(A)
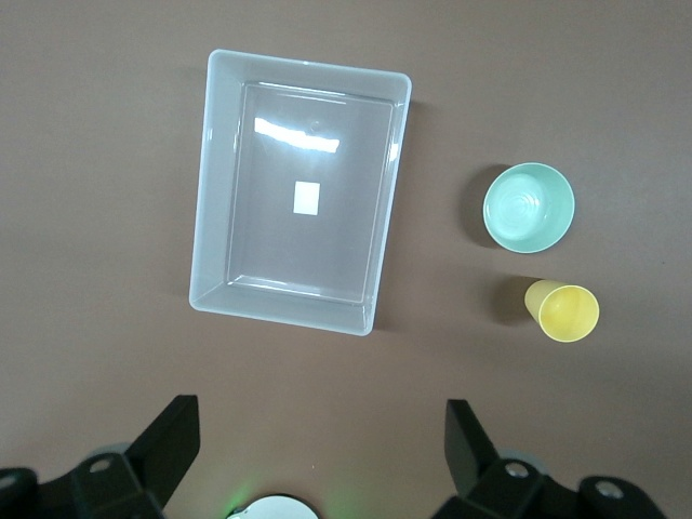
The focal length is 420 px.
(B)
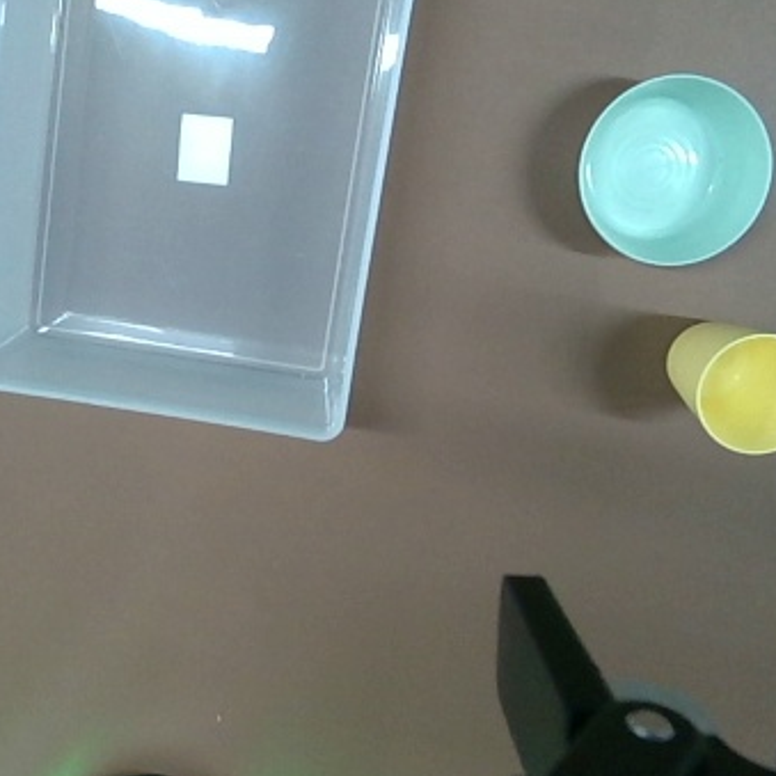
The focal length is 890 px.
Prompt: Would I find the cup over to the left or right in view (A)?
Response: Right.

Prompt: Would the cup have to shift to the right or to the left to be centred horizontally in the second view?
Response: Left.

